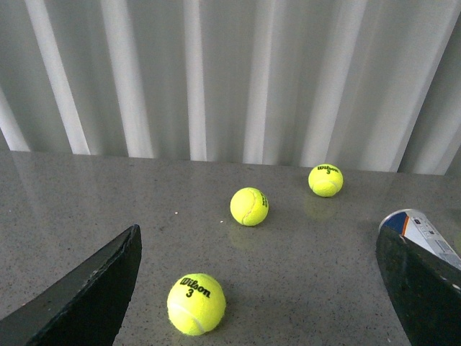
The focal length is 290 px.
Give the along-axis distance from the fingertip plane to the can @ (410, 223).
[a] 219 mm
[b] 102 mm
a
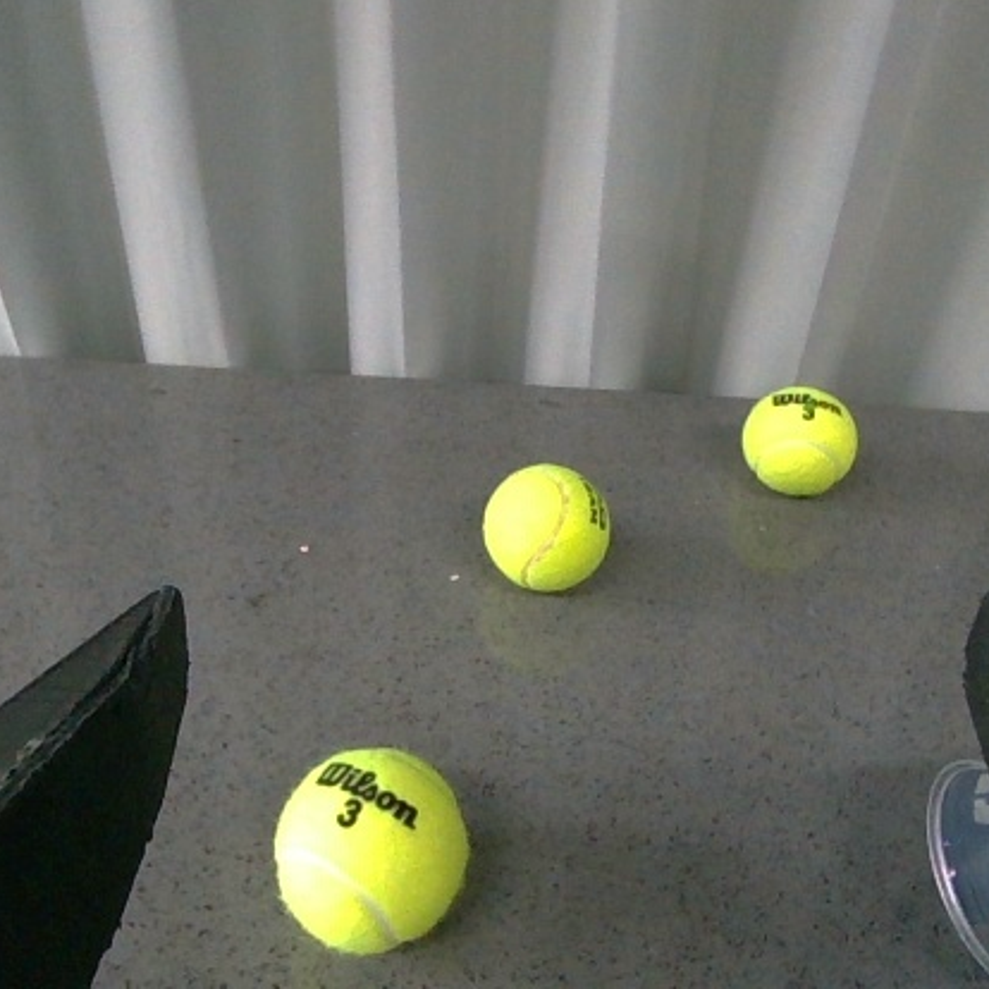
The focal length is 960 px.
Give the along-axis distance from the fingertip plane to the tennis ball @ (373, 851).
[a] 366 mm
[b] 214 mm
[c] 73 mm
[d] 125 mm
d
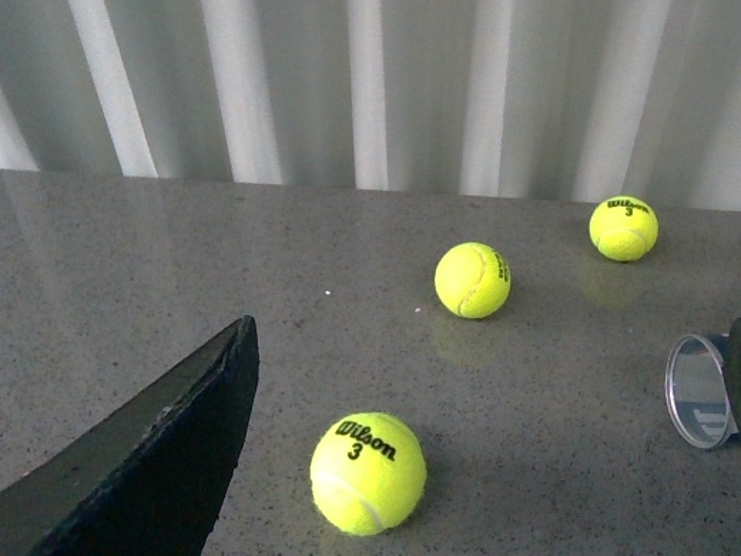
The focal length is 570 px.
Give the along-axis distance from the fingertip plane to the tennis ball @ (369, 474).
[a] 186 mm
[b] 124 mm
b
